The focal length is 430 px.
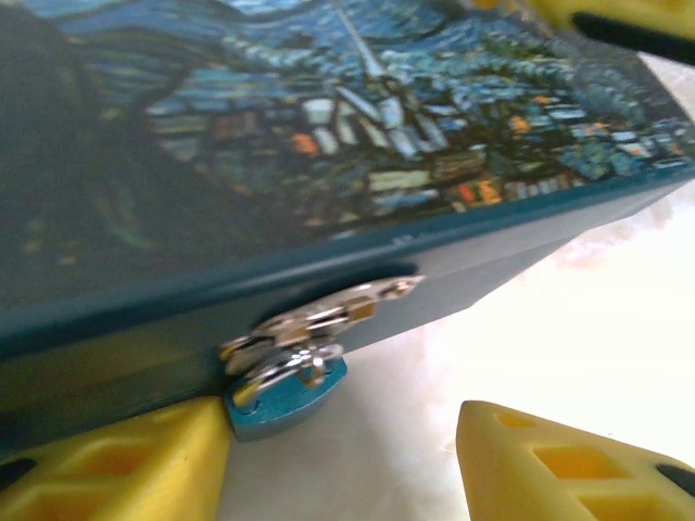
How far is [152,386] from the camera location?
0.229ft

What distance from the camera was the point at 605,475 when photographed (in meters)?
0.067

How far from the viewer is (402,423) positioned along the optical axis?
0.378 ft

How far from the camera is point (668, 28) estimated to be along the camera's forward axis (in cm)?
6.9

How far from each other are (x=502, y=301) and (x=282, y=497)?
3.74 inches

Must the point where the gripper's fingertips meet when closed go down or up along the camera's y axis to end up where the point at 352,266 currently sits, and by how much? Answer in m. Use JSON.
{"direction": "up", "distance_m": 0.034}

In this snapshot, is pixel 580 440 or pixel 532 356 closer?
pixel 580 440

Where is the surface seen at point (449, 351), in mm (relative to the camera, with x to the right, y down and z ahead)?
(33, 27, 131)

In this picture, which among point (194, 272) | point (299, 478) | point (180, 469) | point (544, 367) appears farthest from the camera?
point (544, 367)

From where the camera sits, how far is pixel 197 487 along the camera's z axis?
0.248ft

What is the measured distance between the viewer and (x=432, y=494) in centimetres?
10.9

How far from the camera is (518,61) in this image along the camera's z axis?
7.4 cm

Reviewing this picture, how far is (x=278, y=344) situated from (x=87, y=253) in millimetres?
35

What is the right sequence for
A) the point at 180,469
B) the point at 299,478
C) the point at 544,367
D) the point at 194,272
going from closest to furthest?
the point at 194,272, the point at 180,469, the point at 299,478, the point at 544,367

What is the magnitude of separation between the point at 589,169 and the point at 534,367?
9.0 centimetres

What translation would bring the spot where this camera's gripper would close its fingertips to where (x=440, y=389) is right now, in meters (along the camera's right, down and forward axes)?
(0.028, 0.002, 0.031)

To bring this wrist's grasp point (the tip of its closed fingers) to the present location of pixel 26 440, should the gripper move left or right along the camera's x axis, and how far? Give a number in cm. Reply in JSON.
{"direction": "left", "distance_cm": 5.2}

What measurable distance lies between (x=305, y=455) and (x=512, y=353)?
76 millimetres

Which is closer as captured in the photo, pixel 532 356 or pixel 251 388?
pixel 251 388

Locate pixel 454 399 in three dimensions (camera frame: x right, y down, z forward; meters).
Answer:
(0.033, 0.040, 0.124)

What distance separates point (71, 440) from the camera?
0.070 m

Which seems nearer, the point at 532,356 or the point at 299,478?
the point at 299,478

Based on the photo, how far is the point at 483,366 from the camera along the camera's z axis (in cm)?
13.3

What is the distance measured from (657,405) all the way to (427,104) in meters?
0.152

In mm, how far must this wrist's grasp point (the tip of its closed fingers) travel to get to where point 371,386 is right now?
25

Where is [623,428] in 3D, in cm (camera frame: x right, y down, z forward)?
(9.4, 5.5, 14.0)
